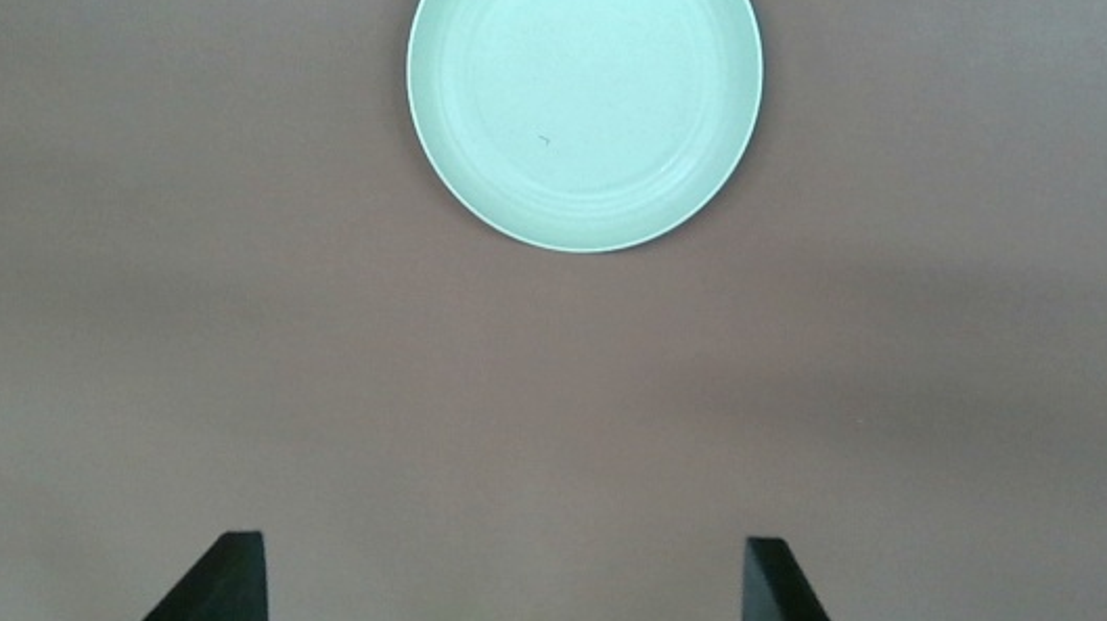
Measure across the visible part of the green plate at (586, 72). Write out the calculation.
Physical size: about 23.0 cm
Opposite edges: (407, 71), (762, 71)
Apparent size = 762 - 407 = 355 px
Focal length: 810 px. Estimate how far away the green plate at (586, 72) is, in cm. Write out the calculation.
Depth = focal length * physical size / apparent size = 810 * 23.0 / 355 = 52.5 cm
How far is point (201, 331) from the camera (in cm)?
60.3
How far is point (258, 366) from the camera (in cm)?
60.8
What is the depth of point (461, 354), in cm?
59.6
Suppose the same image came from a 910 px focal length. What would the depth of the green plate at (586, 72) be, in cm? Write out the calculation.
Depth = focal length * physical size / apparent size = 910 * 23.0 / 355 = 59.0 cm
